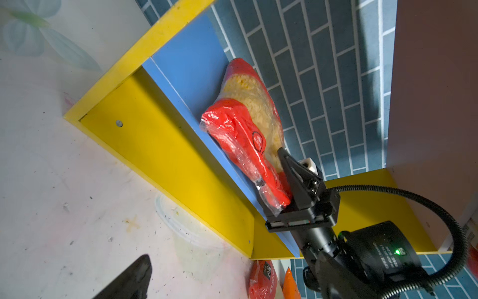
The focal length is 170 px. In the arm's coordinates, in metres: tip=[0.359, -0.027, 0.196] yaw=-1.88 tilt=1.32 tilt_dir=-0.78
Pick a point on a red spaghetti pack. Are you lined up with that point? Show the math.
Red spaghetti pack: at (241, 120)
Going straight down, the gripper lands at: (70, 271)
Offset right in the picture ≈ 0.014 m
Offset up in the picture ≈ 0.114 m
Picture right, in the arm's axes = (cos(yaw), sin(yaw)) = (cos(-1.88), sin(-1.88)) = (-0.304, -0.953)
Picture up, in the arm's axes = (-sin(yaw), cos(yaw)) = (0.953, -0.304)
Move = offset right × picture right + offset up × picture up = 0.014 × (-0.304, -0.953) + 0.114 × (0.953, -0.304) = (0.104, -0.048) m
New position = tip + move = (0.359, -0.027) + (0.104, -0.048) = (0.463, -0.075) m
Distance to move = √(0.104² + (-0.048)²) = 0.115 m
Lined up (within 0.02 m)? 0.115 ≥ 0.02, so no
